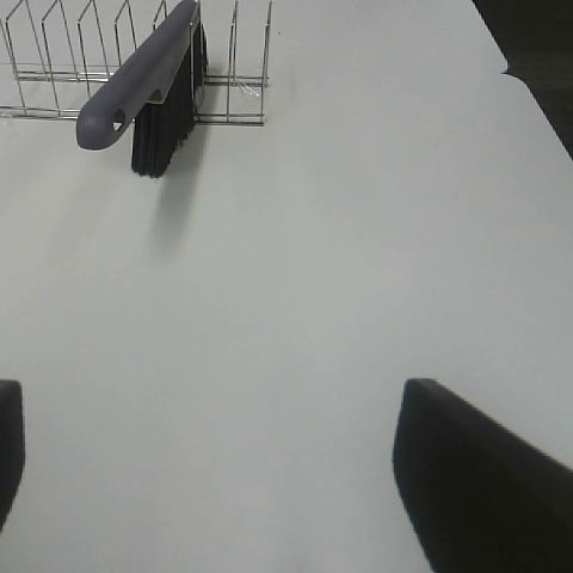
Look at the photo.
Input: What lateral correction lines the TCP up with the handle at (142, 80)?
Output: 4.5 centimetres left or so.
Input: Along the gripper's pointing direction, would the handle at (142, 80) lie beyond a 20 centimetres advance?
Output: Yep.
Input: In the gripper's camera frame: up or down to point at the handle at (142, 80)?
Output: In the picture, up.
